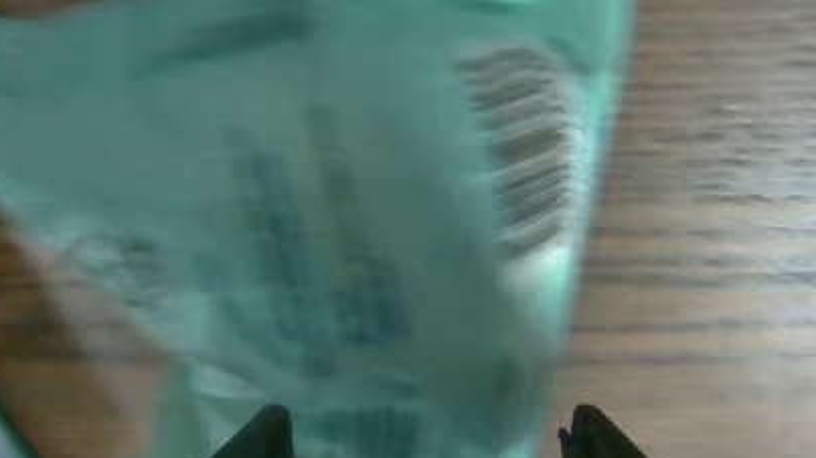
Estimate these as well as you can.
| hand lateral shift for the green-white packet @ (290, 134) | Left by 2 cm |
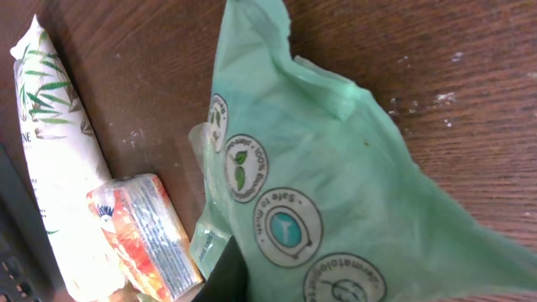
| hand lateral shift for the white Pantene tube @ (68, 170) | Left by 13 cm |
